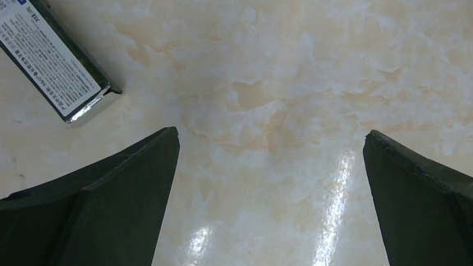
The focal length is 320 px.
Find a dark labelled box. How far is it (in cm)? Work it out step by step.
Position in the image: (59, 68)
Endpoints: (14, 62), (58, 24)
Size in pixels = sqrt((58 - 14)**2 + (62 - 24)**2) = 58 px
Actual size ~ 4.5 cm
Distance from the camera = focal length * actual size / size in pixels = 320 * 4.5 / 58 = 24.8 cm
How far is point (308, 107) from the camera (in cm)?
32.1
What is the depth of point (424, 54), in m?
0.343
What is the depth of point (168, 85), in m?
0.304
